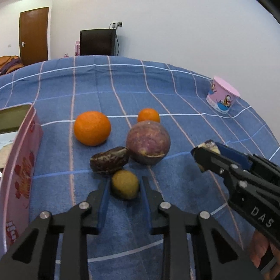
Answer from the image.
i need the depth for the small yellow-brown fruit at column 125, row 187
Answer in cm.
The distance from the camera to the small yellow-brown fruit at column 125, row 187 comes out to 11 cm.
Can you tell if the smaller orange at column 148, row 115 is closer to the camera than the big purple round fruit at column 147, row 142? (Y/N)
N.
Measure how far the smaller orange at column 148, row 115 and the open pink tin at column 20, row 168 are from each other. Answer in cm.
Measured in 3D, the distance from the smaller orange at column 148, row 115 to the open pink tin at column 20, row 168 is 17 cm.
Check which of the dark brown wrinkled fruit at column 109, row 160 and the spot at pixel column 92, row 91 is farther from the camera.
Given the dark brown wrinkled fruit at column 109, row 160 and the spot at pixel column 92, row 91, the farther one from the lens is the spot at pixel column 92, row 91.
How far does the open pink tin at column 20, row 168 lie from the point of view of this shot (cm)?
The photo places the open pink tin at column 20, row 168 at a depth of 8 cm.
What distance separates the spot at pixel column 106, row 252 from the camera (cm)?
In this image, the depth of the spot at pixel column 106, row 252 is roughly 8 cm.
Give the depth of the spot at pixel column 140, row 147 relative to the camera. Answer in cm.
In this image, the depth of the spot at pixel column 140, row 147 is roughly 13 cm.
